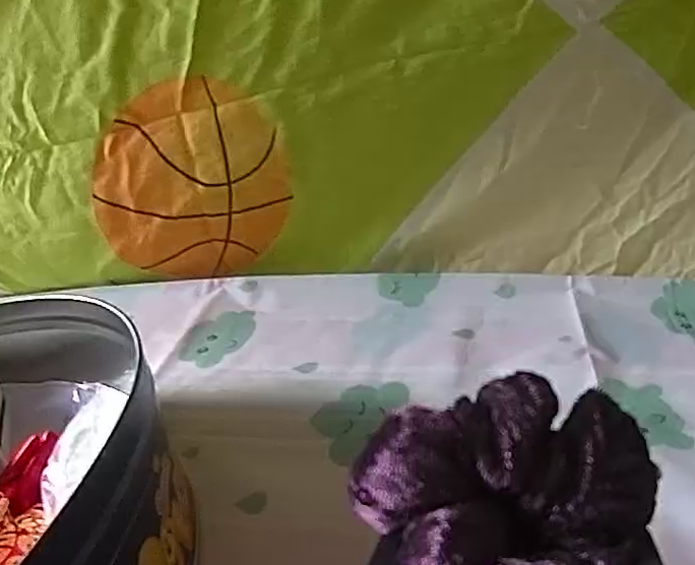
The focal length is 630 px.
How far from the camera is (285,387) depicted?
0.316m

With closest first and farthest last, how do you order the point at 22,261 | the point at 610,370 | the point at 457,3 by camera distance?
the point at 610,370 → the point at 457,3 → the point at 22,261

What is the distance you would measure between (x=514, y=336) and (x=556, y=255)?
97mm

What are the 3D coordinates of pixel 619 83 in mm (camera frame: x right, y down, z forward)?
(156, -127, 339)

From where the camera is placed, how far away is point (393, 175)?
38.9 cm

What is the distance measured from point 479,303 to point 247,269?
6.57 inches

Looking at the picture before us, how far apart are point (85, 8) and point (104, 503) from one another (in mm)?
324

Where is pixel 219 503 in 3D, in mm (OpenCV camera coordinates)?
(-55, 86, 239)

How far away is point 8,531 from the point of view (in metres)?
0.176

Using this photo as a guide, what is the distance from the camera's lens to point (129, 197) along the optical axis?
40.8cm

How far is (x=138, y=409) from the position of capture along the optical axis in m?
0.190

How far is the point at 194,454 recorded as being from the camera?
27.1 cm

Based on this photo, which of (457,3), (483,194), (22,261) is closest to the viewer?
(457,3)

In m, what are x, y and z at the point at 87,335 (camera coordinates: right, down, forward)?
(-0.131, 0.021, 0.290)

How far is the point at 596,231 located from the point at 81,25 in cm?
37.0

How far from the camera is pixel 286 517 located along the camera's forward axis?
227 mm

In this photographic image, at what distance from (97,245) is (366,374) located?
24.1cm

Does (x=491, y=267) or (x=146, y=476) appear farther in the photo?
(x=491, y=267)

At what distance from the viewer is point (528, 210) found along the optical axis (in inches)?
15.42

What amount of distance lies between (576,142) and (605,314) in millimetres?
110

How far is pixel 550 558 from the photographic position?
0.295 feet

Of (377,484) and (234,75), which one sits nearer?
(377,484)

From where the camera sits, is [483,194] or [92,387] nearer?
[92,387]
